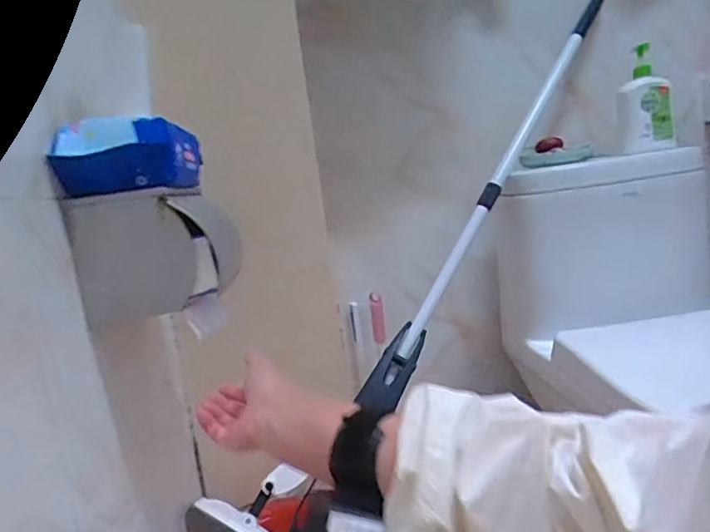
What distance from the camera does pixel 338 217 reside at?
132.9cm

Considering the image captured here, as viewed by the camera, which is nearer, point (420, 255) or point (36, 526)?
point (36, 526)

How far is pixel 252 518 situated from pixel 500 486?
24.33 inches

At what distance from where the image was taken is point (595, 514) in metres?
0.255

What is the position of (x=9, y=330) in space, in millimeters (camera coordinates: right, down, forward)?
(-267, 50, 432)

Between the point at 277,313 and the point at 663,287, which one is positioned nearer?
the point at 277,313

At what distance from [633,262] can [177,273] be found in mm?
1026

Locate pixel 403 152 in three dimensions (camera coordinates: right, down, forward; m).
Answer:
(0.099, -0.232, 1.142)

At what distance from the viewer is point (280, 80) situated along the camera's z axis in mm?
799

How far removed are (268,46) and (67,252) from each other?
0.401 m

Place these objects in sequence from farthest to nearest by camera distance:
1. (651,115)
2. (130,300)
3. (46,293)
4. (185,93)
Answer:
(651,115) → (185,93) → (130,300) → (46,293)

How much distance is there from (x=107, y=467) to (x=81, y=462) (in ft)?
0.209

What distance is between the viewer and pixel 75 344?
0.530 meters

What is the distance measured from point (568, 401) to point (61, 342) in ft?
2.668

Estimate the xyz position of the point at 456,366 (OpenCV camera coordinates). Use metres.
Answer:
(0.232, 0.230, 1.282)

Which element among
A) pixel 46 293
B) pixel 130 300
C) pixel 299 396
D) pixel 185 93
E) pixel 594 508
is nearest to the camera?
pixel 594 508

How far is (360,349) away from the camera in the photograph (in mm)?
1131

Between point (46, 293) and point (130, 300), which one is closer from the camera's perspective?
point (46, 293)

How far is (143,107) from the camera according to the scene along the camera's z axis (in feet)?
1.979

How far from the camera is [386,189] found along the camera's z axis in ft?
4.151

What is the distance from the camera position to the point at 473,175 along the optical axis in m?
1.184

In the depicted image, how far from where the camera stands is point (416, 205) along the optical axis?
1270 mm

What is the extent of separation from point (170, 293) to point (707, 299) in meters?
1.333
